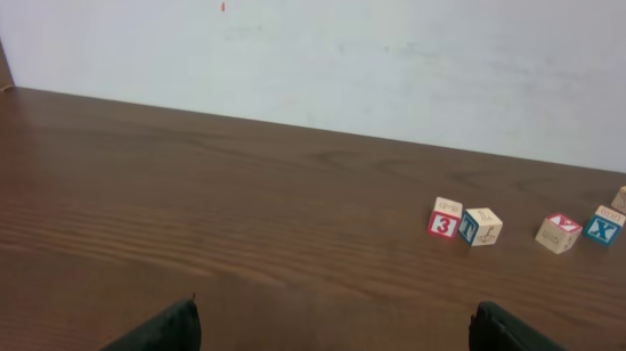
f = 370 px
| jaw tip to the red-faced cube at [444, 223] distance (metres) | 0.32 |
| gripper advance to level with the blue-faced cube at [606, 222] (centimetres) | 29 |
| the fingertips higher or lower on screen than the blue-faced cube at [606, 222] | lower |
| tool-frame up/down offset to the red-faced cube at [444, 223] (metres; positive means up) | -0.14 |
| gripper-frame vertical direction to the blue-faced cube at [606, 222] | down |
